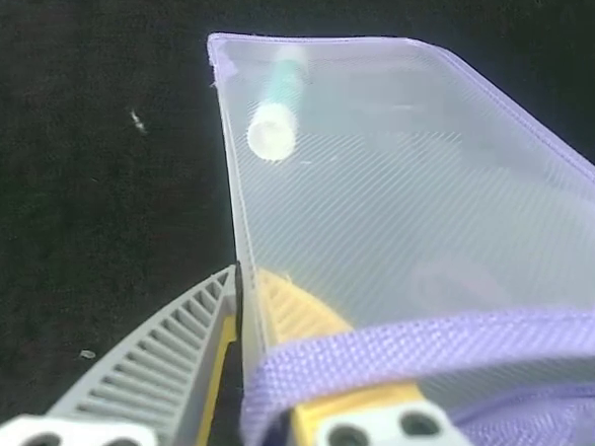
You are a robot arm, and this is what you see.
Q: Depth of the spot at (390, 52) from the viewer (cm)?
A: 25.6
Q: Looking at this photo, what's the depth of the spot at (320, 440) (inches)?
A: 2.8
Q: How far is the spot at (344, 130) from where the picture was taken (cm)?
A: 24.0
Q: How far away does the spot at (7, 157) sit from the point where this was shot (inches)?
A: 9.4
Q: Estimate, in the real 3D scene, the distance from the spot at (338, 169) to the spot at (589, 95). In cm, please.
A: 15.6
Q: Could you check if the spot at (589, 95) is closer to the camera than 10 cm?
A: no
